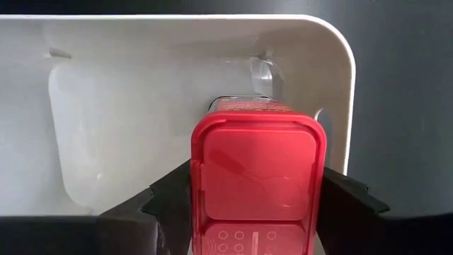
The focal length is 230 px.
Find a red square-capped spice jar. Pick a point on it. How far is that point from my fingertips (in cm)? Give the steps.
Where the fingertips would meet: pixel (252, 168), depth ~ 10.9 cm
Red square-capped spice jar: pixel (257, 162), depth ~ 7.6 cm
Forward = object depth - fingertip depth = 7.6 - 10.9 = -3.3 cm
Right of the fingertips ~ -0.1 cm
Down from the fingertips ~ -0.7 cm
Distance = sqrt(forward**2 + right**2 + down**2) = sqrt((-3.3)**2 + (-0.1)**2 + (-0.7)**2) = 3.4 cm
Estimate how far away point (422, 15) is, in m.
0.17
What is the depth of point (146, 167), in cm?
18.8
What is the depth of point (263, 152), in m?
0.07
